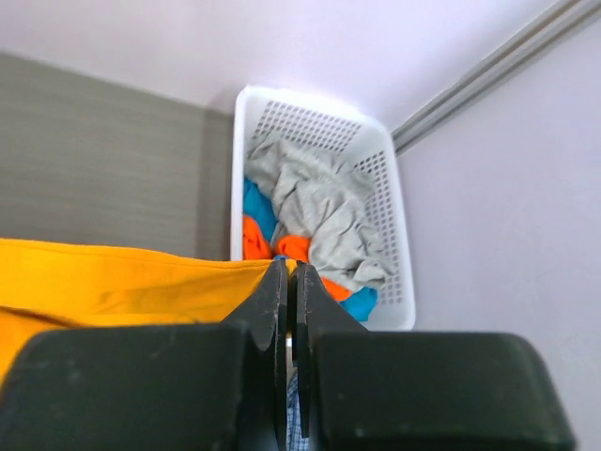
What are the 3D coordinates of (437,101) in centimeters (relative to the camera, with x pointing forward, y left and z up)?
(56.4, -20.8, 19.1)

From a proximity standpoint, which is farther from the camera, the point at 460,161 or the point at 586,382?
the point at 460,161

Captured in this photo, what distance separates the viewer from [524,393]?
0.100 ft

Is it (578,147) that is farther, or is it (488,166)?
(488,166)

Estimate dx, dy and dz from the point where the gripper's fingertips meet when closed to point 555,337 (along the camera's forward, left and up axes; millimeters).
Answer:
(236, -271, -101)

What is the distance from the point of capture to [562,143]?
0.409 meters

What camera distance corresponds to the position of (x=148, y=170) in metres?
0.521

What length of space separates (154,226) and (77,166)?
0.125 meters

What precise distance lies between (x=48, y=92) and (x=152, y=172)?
0.169m

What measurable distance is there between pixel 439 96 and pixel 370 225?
0.237 meters

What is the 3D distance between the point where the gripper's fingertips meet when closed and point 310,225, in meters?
0.313

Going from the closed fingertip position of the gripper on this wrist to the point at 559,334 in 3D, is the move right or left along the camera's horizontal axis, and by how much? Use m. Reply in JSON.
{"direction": "right", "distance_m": 0.273}

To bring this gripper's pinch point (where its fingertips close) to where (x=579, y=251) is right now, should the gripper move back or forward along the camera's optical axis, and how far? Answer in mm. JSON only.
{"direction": "forward", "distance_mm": 227}

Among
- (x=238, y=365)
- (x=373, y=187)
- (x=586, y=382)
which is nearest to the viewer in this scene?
(x=238, y=365)

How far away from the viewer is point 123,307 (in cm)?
14.5

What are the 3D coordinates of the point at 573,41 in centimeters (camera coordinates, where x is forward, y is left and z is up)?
(41.4, -30.9, 20.8)

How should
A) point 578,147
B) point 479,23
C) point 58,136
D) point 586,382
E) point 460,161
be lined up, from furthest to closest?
point 460,161 > point 58,136 > point 479,23 > point 578,147 > point 586,382

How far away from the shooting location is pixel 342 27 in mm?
448

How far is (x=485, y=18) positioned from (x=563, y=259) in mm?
293

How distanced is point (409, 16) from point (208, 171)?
34.3cm

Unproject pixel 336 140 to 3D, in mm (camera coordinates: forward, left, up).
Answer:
(632, -60, 145)

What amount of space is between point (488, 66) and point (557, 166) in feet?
0.553

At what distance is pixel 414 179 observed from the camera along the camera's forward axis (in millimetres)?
619

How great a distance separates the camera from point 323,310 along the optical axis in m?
0.091

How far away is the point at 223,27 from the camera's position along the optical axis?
44.8cm

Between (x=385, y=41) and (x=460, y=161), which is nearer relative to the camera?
(x=385, y=41)

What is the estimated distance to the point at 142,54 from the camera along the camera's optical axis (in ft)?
1.595
